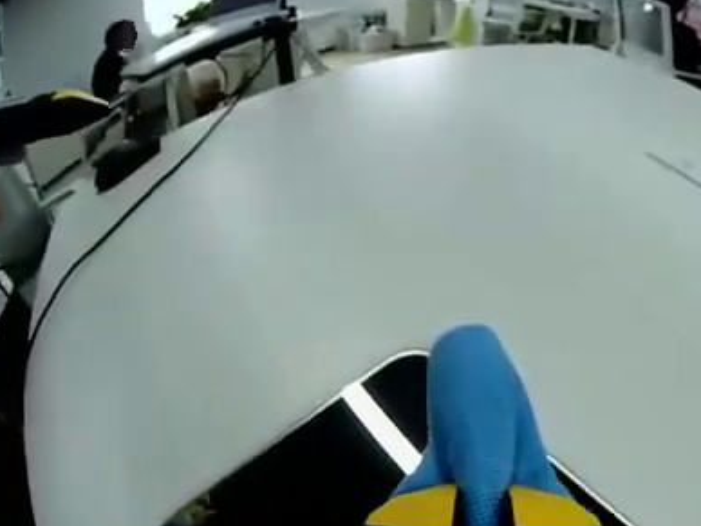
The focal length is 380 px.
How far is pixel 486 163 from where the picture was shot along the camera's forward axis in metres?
0.278

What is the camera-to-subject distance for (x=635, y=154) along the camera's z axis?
281 millimetres

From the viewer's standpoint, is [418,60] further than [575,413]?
Yes

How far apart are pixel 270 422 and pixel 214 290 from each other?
0.321ft

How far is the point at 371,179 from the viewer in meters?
0.279

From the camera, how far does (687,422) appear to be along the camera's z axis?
0.106m

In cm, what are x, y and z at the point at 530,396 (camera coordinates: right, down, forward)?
(7.2, 5.5, 13.7)

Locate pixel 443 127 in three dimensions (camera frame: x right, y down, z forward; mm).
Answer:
(80, -130, 338)

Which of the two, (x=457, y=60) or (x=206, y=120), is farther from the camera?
(x=457, y=60)

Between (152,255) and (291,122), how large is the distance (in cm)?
21.8

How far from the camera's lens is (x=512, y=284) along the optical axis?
18.3 cm

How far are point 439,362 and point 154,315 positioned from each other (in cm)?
18.0

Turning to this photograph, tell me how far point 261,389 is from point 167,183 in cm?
28.1

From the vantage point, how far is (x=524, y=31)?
2.688 metres

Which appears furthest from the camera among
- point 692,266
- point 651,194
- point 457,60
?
point 457,60

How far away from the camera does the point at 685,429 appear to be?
104 mm

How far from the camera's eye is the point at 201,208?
298mm

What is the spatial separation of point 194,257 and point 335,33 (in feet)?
15.895

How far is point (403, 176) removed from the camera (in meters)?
0.277

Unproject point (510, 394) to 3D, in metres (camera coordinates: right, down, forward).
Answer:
(0.052, 0.044, 0.114)

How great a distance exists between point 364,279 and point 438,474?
0.382 ft

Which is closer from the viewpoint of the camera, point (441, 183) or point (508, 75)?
point (441, 183)

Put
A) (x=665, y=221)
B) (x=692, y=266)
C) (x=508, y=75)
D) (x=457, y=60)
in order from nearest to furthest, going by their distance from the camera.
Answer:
(x=692, y=266) < (x=665, y=221) < (x=508, y=75) < (x=457, y=60)
